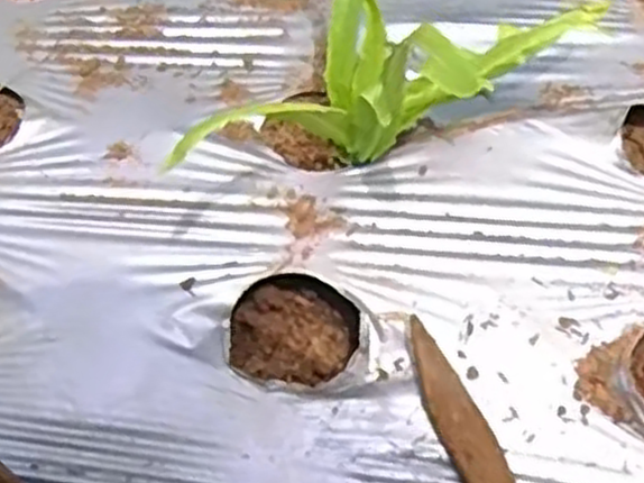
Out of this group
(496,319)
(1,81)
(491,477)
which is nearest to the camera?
(491,477)

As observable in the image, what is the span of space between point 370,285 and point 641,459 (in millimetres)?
180

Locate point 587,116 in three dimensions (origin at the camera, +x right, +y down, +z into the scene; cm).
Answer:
(18.3, -8.9, 65.0)

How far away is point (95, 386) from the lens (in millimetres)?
553

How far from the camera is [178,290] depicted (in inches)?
23.10

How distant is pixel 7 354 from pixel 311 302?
20.9 cm

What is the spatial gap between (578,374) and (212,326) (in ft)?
0.733

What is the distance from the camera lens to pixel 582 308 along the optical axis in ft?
1.934

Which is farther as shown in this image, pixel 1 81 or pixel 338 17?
pixel 1 81

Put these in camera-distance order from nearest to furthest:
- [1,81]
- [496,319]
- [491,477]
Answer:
1. [491,477]
2. [496,319]
3. [1,81]

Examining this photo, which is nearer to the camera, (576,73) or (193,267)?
(193,267)

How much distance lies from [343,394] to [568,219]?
0.194m

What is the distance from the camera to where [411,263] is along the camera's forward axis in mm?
606

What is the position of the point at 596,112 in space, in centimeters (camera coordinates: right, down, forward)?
(18.9, -9.2, 65.1)

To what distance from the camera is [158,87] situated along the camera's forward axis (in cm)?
66.3

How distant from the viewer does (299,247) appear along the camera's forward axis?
23.82 inches

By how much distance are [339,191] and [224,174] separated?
82 mm

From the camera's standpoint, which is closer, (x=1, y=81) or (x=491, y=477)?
(x=491, y=477)

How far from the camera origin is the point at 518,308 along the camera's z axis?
58.9 cm

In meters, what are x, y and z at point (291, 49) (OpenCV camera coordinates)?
(-0.024, -0.149, 0.686)

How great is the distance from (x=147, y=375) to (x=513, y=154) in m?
0.294

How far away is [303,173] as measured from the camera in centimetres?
63.2

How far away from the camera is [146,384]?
1.824 ft
